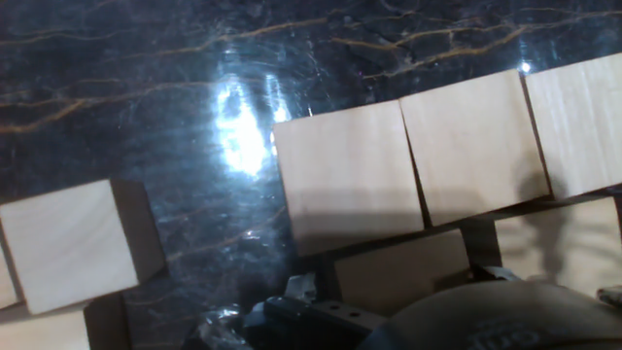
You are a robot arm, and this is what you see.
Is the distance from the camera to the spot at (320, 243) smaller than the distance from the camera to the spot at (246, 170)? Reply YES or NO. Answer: YES
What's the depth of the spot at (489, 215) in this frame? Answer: 21.2 cm
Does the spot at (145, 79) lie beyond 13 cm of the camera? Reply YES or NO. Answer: YES
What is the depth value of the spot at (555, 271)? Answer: 20.5 cm
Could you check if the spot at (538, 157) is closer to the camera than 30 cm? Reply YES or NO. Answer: YES
